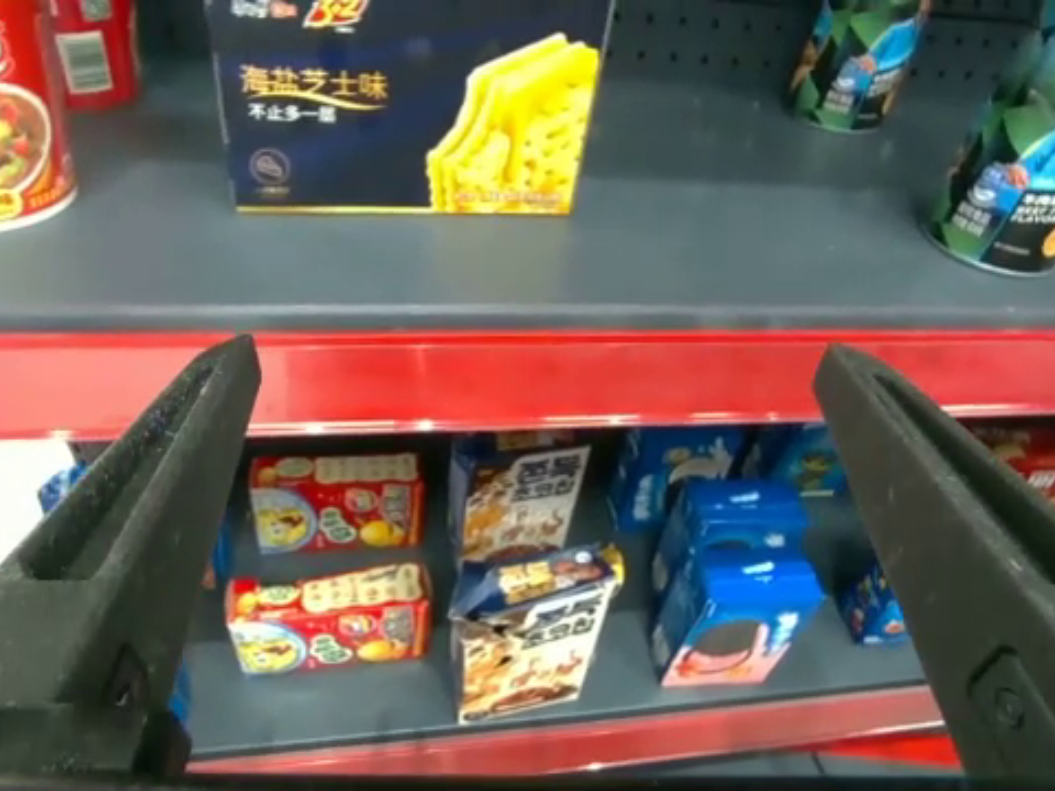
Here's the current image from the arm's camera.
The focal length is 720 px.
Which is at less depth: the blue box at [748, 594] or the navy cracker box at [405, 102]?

navy cracker box

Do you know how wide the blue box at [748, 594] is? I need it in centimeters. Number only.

11.8

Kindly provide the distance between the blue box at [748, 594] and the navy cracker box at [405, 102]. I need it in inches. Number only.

16.8

